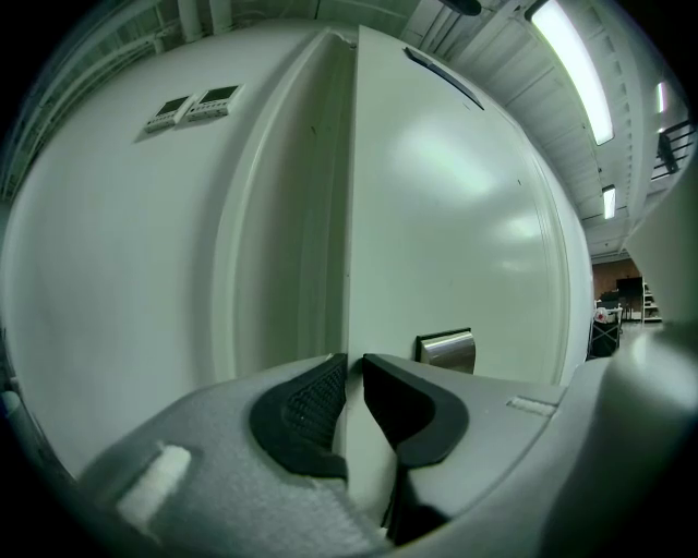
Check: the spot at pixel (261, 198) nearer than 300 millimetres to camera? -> Yes
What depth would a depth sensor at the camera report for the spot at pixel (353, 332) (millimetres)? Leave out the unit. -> 114
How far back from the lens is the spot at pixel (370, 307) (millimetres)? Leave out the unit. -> 121
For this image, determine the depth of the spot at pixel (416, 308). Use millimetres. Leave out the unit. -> 132
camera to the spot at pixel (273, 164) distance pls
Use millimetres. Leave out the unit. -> 155
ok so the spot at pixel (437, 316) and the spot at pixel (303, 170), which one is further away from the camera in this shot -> spot at pixel (303, 170)
